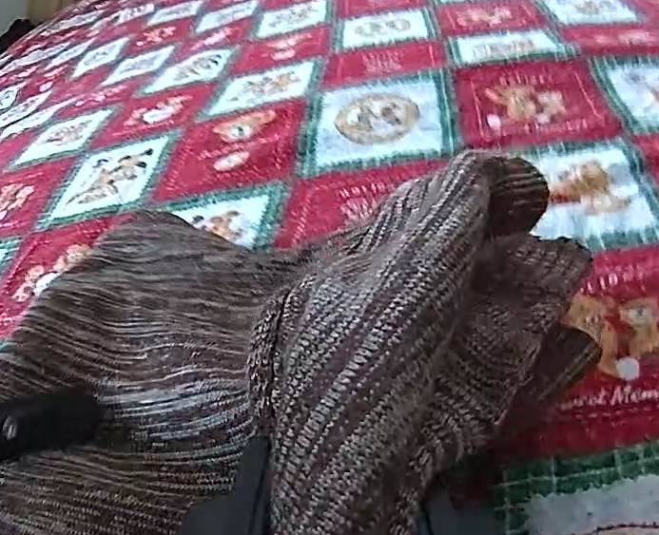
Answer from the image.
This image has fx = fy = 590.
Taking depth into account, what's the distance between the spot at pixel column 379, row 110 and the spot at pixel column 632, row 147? That's roughly 153 millimetres.
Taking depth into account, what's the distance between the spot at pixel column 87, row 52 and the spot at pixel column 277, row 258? That's roughly 706 millimetres.
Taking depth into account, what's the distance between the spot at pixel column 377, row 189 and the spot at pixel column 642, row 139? That's roughly 147 millimetres.
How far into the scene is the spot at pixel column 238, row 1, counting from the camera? That's 722 millimetres.
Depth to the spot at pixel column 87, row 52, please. 754 millimetres, roughly.
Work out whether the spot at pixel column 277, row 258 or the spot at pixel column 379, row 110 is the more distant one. The spot at pixel column 379, row 110 is further away.
